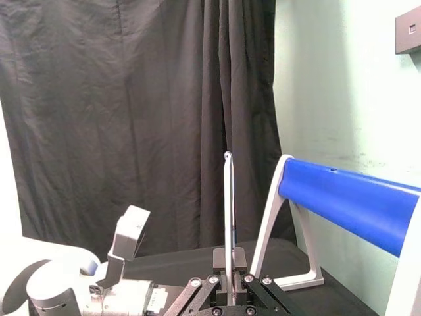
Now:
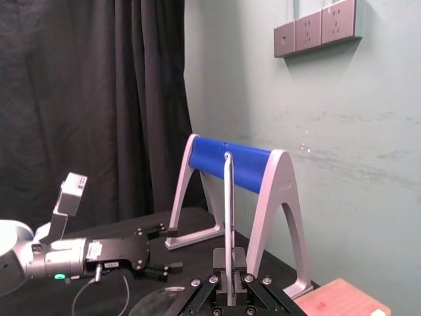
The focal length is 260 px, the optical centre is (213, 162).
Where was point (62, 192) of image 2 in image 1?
[117, 233]
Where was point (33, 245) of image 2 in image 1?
[90, 287]
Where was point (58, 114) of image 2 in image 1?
[149, 132]
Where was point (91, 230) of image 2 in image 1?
[168, 255]
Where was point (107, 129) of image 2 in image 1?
[192, 146]
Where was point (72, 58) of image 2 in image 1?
[163, 79]
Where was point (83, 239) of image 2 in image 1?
[148, 282]
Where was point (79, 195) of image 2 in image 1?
[136, 236]
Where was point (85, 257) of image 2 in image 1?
[146, 308]
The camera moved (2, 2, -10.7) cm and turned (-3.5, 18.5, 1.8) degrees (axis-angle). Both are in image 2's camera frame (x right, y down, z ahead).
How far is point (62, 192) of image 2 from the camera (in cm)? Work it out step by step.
Same point in image 1: (117, 233)
Lens distortion: small
Corrected for the turn = (117, 233) rotated by (3.5, -18.5, -1.8) degrees = (10, 233)
Parallax in x = 10 - 62 = -52 px
Pixels from centre = 10 - 213 = -203 px
Depth = (focal length * move right - pixels from centre * move ahead) / parallax = (260 * 2 - (-203) * (-10.7)) / (-52) = (520 - 2172.1) / (-52) = -1652.1 / (-52) = 31.8 cm
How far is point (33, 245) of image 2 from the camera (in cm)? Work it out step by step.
Same point in image 1: (90, 287)
Lens distortion: small
Corrected for the turn = (90, 287) rotated by (3.5, -18.5, -1.8) degrees = (-24, 301)
Parallax in x = -24 - 33 = -57 px
Pixels from centre = -24 - 213 = -237 px
Depth = (focal length * move right - pixels from centre * move ahead) / parallax = (260 * 2 - (-237) * (-10.7)) / (-57) = (520 - 2535.9) / (-57) = -2015.9 / (-57) = 35.4 cm
